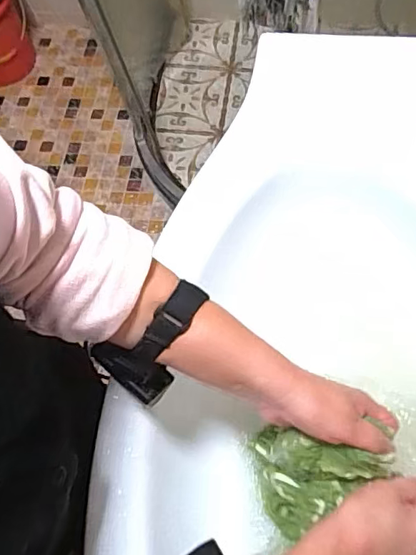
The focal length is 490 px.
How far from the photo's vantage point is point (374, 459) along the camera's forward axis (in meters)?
0.407

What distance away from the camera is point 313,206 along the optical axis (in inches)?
22.31

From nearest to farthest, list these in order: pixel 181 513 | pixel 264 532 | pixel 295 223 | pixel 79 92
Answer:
pixel 181 513 < pixel 264 532 < pixel 295 223 < pixel 79 92

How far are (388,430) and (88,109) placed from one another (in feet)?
6.041

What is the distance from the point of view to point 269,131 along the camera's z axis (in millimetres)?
582

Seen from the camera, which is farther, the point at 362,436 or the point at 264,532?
the point at 264,532

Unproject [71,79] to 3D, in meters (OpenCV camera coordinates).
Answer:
(-0.550, -0.816, 2.016)

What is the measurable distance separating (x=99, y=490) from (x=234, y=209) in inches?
12.45

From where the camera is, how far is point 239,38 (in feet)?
6.312

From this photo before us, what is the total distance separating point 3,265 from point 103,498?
0.253 metres

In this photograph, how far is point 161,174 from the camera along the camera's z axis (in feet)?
5.407

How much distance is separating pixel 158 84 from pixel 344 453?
170.8cm

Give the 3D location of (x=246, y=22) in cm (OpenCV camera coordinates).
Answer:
(5.8, -37.7, 69.3)

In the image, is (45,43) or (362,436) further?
(45,43)

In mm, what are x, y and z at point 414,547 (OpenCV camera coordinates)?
(167, 216, 395)

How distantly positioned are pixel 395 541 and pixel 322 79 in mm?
516

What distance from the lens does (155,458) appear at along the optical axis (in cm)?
48.3

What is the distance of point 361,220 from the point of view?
22.20 inches

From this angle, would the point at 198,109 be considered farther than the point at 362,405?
Yes

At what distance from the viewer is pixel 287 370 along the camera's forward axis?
1.286 ft

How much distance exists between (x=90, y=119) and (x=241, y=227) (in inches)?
60.64

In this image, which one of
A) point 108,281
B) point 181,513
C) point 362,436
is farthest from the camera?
point 181,513

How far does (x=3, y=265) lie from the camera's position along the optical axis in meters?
0.324
